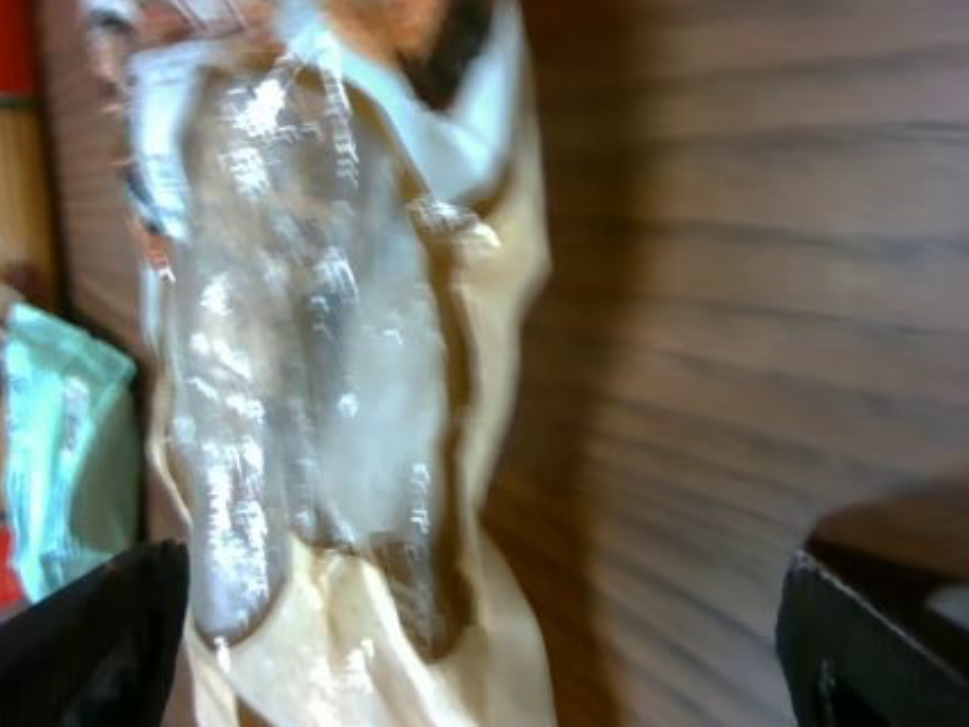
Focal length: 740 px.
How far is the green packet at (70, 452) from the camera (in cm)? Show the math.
Physical size ≈ 4.9 cm
Endpoints: (10, 452), (140, 452)
Size in the image = 140 − 10 = 130 px
Distance = focal length × physical size ÷ size in the image = 740 × 4.9 ÷ 130 = 27.9 cm
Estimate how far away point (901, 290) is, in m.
0.084
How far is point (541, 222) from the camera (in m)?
0.116
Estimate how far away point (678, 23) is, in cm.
9.8
